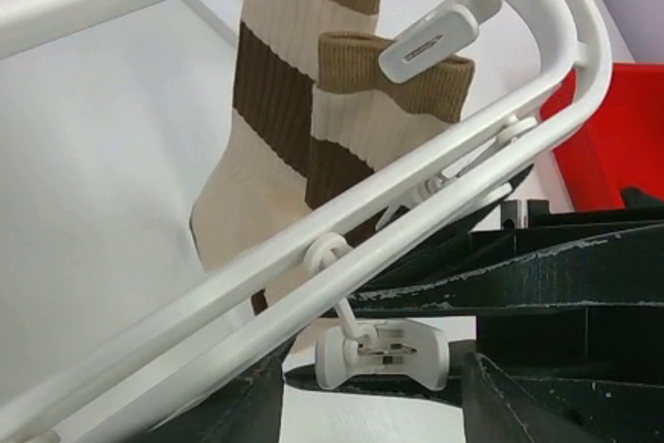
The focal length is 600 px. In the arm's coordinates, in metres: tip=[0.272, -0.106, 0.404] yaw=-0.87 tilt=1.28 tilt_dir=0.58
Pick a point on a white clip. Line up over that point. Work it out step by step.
White clip: at (451, 28)
Going straight down, the gripper lands at: (334, 391)
Error right in the picture ≈ 0.026 m
Error up in the picture ≈ 0.116 m
Picture right, in the arm's axes = (cos(yaw), sin(yaw)) = (cos(-0.87), sin(-0.87)) = (0.645, -0.764)
Picture up, in the arm's axes = (-sin(yaw), cos(yaw)) = (0.764, 0.645)
Move = error right · picture right + error up · picture up = 0.026 · (0.645, -0.764) + 0.116 · (0.764, 0.645) = (0.105, 0.055) m
Goal = tip + move = (0.272, -0.106) + (0.105, 0.055) = (0.377, -0.051) m
Distance to move = √(0.105² + 0.055²) = 0.119 m
Lined up to begin with (within 0.02 m)? 0.119 ≥ 0.02, so no
